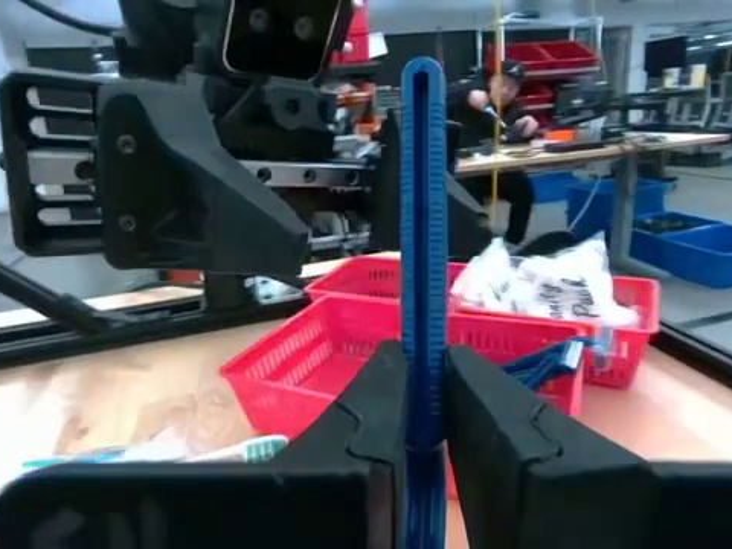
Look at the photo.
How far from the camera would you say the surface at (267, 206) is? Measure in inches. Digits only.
5.1
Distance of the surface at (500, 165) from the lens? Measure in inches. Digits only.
84.8
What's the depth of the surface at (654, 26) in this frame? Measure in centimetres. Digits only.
468.1
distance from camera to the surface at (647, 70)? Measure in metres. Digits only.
4.639
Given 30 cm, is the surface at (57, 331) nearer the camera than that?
no
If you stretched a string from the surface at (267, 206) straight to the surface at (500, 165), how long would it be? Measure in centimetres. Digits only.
216.7
